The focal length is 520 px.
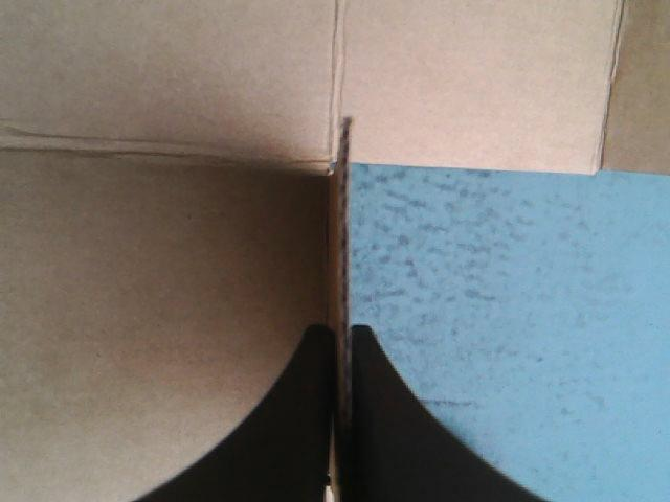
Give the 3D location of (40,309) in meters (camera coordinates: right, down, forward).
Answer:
(-0.088, 0.025, 0.156)

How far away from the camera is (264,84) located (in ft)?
0.55

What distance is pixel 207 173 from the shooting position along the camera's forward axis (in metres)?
0.17

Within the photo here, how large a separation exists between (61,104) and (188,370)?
0.303 feet

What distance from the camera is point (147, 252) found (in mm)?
163

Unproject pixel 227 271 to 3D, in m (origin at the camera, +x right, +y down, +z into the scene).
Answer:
(-0.035, 0.015, 0.173)

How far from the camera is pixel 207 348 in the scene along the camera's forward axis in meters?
0.18

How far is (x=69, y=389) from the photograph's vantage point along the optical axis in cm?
16.4

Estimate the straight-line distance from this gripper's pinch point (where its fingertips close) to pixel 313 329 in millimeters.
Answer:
13

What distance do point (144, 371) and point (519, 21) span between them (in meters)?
0.18

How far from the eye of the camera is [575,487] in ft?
0.85

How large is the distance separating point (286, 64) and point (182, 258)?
0.234 feet

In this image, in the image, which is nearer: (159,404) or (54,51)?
(54,51)

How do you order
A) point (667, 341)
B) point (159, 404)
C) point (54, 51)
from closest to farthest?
point (54, 51)
point (159, 404)
point (667, 341)

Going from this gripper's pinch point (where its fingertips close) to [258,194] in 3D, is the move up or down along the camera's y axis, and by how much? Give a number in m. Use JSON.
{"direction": "up", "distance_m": 0.043}

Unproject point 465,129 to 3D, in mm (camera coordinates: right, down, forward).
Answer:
(50, -37, 195)

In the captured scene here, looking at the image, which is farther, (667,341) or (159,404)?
(667,341)

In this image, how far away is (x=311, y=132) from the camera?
0.573 ft

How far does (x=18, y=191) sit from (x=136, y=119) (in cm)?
3.9

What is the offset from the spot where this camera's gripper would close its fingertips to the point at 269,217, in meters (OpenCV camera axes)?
(-0.023, -0.035, 0.052)

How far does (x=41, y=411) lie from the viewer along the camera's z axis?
0.16 m

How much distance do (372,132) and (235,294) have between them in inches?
2.90

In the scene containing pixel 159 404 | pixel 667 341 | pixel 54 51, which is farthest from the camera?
pixel 667 341

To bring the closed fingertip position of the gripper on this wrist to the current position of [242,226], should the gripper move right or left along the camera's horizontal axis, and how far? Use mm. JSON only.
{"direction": "left", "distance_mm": 32}

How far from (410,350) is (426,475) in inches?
5.76

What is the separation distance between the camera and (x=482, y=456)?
23.4 centimetres

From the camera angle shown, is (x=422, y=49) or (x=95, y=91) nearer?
(x=95, y=91)
